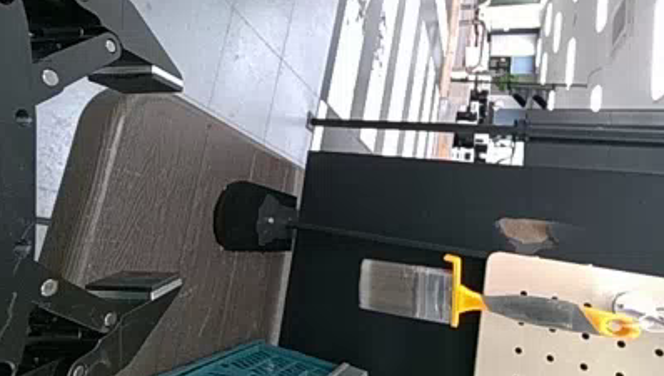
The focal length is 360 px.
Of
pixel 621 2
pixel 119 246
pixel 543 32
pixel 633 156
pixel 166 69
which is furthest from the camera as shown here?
pixel 543 32

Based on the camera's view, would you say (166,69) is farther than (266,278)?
No

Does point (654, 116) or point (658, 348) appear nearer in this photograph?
point (658, 348)

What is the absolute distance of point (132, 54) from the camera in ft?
0.394

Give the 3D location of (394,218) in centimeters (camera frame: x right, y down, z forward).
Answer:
(8.2, 4.0, 47.6)

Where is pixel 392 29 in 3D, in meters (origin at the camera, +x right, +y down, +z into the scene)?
(0.561, -1.462, 3.284)

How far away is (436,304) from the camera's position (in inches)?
13.21

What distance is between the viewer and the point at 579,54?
514.5cm

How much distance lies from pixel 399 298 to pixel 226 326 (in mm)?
202

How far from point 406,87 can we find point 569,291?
3.769 m

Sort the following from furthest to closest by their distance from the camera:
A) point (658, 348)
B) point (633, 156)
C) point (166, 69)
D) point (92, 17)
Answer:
point (633, 156), point (658, 348), point (166, 69), point (92, 17)

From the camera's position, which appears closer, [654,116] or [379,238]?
[379,238]

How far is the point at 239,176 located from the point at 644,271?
0.442m

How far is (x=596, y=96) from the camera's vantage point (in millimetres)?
4502

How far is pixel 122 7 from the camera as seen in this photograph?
4.54 inches

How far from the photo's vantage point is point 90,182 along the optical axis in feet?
0.857

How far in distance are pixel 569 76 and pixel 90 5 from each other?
656.7 centimetres

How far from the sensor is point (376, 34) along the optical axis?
2.915 m

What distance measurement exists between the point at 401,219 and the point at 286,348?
0.240 meters

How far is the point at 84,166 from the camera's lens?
0.266m

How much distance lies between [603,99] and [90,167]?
5.524 m

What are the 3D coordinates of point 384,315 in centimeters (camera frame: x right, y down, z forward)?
(6.6, 15.9, 45.2)

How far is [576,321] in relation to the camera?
298 millimetres
